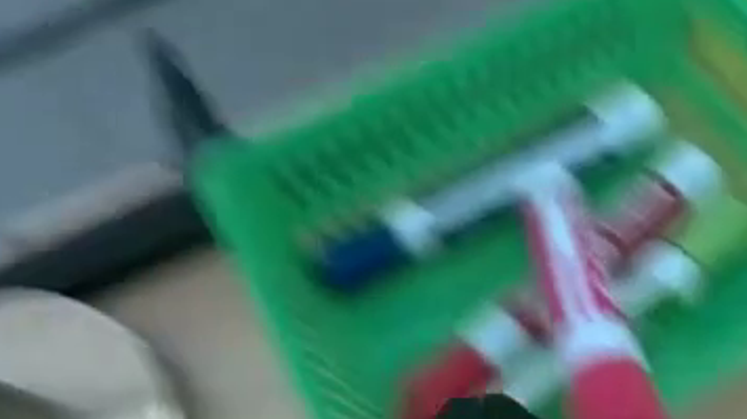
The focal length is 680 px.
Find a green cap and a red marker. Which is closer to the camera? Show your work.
Green cap: at (720, 230), depth ≈ 19.4 cm
Red marker: at (617, 413), depth ≈ 13.9 cm
Compare the depths: 13.9 < 19.4
Closer to the camera: red marker
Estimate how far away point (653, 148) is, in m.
0.218
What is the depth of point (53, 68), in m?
0.280
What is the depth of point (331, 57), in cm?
26.1
